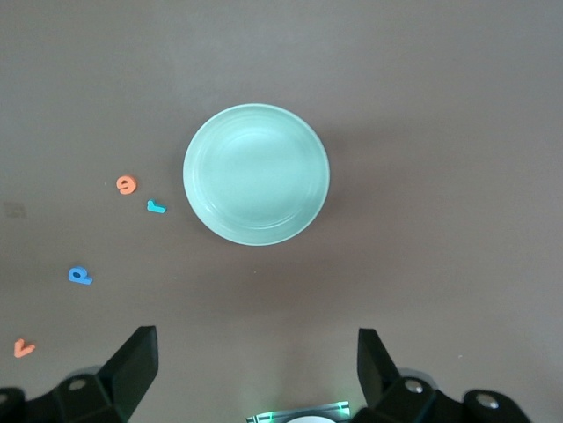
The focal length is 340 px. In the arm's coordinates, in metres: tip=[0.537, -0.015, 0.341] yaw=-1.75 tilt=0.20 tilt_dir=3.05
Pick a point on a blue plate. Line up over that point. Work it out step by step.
Blue plate: at (257, 172)
Spot straight below the gripper: (269, 181)
Error right in the image ≈ -0.017 m
Error up in the image ≈ 0.013 m
Image right, in the arm's axes = (cos(yaw), sin(yaw)) = (cos(-1.75), sin(-1.75)) = (-0.178, -0.984)
Image up, in the arm's axes = (-sin(yaw), cos(yaw)) = (0.984, -0.178)
Move = error right × image right + error up × image up = -0.017 × (-0.178, -0.984) + 0.013 × (0.984, -0.178) = (0.016, 0.014) m
Target = tip + move = (0.537, -0.015) + (0.016, 0.014) = (0.553, -0.001) m
Length of the move = √(0.016² + 0.014²) = 0.021 m
Lined up before moving (within 0.02 m)? 0.021 ≥ 0.02, so no
